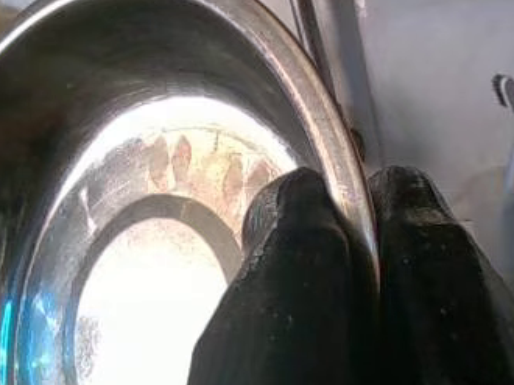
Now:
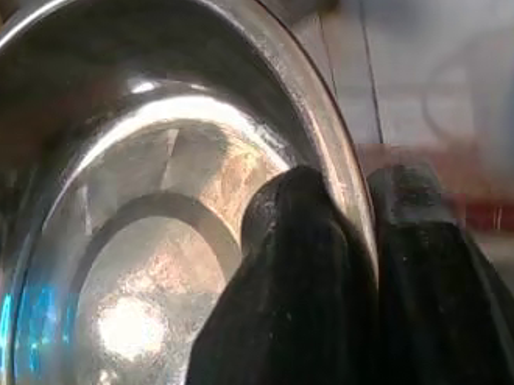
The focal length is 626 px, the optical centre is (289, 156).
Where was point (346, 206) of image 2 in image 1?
on the gripper
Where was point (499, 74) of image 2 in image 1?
[492, 206]
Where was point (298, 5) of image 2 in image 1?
hidden
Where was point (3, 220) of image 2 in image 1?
moved
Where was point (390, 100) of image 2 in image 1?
hidden
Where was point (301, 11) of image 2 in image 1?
hidden
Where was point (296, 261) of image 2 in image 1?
on the gripper
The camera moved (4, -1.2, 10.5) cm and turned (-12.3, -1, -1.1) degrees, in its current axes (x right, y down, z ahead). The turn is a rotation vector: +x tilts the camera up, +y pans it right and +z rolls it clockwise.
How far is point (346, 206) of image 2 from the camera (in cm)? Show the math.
Same point in image 1: it moves with the camera, so can't triangulate
Estimated depth ≈ 8.0 cm
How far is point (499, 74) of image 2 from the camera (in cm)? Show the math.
Same point in image 1: (492, 206)
Lens distortion: small
Without the rotation = (492, 206) rotated by (12.3, 1, 1.1) degrees = (506, 75)
Parallax in x = 506 - 499 = 7 px, too small to triangulate
Estimated depth ≈ 29.5 cm
